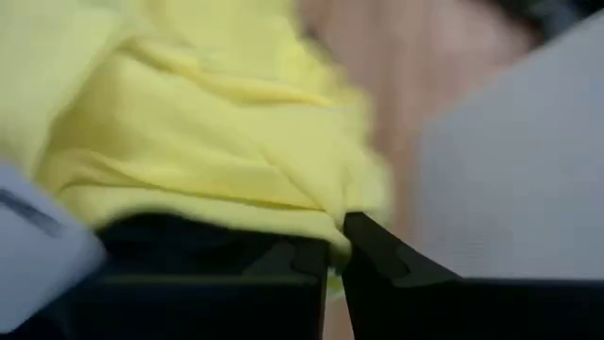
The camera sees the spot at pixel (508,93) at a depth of 261 mm.
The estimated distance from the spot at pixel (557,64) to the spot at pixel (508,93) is 38 mm.
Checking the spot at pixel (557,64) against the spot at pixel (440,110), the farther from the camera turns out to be the spot at pixel (440,110).
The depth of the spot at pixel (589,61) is 208 mm.
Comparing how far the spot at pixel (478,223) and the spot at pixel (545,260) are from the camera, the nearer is the spot at pixel (545,260).
